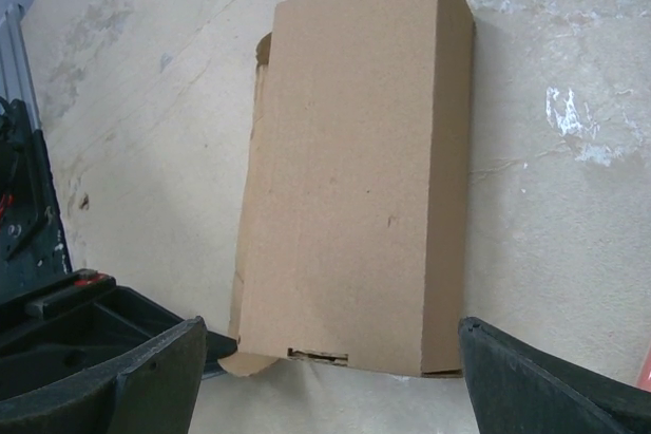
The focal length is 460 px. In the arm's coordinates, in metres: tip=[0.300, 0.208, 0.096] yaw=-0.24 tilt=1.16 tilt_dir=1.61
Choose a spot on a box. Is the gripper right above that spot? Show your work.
Box: at (350, 276)
Going straight down, the gripper lands at: (377, 322)
Error right in the picture ≈ -0.012 m
Error up in the picture ≈ 0.018 m
Picture right, in the arm's axes = (cos(yaw), sin(yaw)) = (cos(-0.24), sin(-0.24)) = (0.971, -0.238)
Picture up, in the arm's axes = (-sin(yaw), cos(yaw)) = (0.238, 0.971)
Move = error right × picture right + error up × picture up = -0.012 × (0.971, -0.238) + 0.018 × (0.238, 0.971) = (-0.007, 0.020) m
New position = tip + move = (0.300, 0.208) + (-0.007, 0.020) = (0.293, 0.228) m
Length of the move = √((-0.007)² + 0.020²) = 0.021 m
Lined up (within 0.02 m)? 0.021 ≥ 0.02, so no
